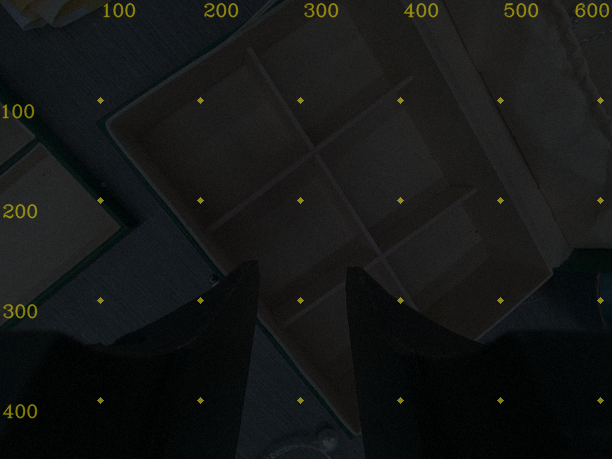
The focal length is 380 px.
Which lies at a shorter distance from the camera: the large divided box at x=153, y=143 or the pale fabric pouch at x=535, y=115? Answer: pale fabric pouch
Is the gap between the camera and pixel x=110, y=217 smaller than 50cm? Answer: yes
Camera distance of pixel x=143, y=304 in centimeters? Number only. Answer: 24.8
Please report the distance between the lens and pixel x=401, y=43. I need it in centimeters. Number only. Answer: 22.0
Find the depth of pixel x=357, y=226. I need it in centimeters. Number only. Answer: 24.2
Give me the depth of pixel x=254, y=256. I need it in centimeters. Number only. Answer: 25.5
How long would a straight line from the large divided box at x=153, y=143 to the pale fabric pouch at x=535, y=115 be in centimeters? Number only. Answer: 22.1
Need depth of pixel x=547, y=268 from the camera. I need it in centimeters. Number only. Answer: 23.7
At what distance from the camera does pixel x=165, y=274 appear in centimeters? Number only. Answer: 24.8
